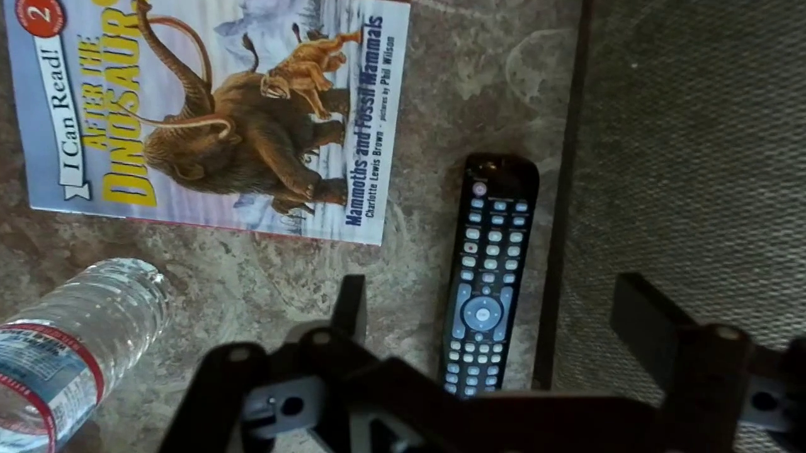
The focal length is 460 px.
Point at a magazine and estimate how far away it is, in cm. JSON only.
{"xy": [208, 106], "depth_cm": 28.8}
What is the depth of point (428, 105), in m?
0.29
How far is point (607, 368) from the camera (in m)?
0.28
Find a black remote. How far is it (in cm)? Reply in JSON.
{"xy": [502, 177], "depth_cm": 28.7}
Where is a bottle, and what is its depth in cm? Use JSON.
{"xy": [77, 338], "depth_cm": 23.5}
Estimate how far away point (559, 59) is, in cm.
28.8
